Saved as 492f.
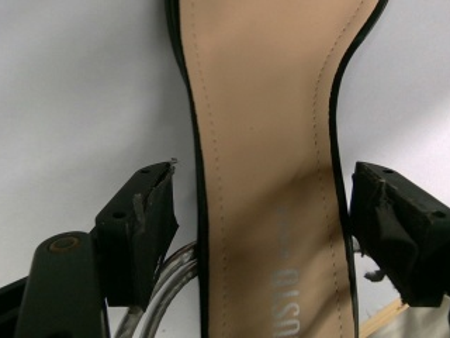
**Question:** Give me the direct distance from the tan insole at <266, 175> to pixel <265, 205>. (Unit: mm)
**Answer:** 10mm

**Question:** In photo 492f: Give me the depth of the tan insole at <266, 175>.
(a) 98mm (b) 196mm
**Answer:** (a)

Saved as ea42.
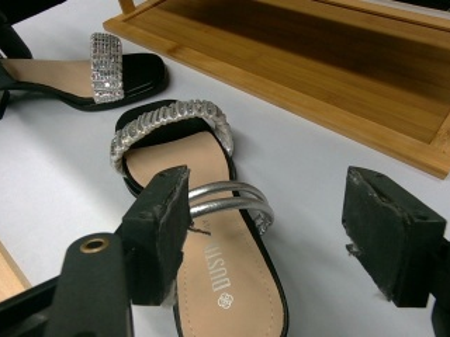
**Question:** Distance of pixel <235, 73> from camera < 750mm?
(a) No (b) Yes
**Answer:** (b)

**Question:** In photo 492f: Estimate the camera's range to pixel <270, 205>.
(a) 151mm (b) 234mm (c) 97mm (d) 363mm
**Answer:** (c)

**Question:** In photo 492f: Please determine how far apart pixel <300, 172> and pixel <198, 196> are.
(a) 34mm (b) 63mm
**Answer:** (a)

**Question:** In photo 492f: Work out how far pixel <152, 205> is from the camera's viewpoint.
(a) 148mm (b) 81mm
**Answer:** (b)

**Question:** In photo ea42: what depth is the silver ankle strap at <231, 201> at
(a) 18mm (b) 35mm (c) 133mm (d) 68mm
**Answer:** (c)

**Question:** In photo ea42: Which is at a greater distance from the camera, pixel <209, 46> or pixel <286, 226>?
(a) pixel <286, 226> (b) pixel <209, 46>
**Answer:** (b)

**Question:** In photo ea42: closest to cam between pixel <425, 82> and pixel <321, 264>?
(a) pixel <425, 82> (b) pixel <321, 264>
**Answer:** (b)

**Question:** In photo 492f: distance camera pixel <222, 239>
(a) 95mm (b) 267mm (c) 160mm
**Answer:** (a)

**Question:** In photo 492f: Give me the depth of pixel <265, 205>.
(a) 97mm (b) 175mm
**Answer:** (a)

